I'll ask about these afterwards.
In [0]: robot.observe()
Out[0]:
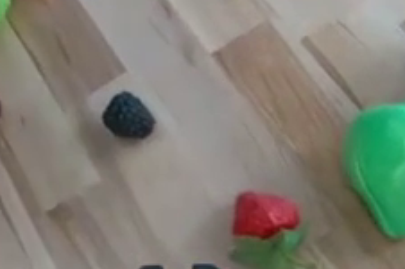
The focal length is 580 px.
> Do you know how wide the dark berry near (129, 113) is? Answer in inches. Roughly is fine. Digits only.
1
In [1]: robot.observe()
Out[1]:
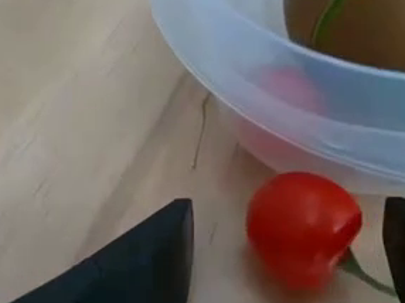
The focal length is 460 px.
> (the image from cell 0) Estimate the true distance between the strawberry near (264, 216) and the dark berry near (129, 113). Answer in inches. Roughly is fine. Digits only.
4
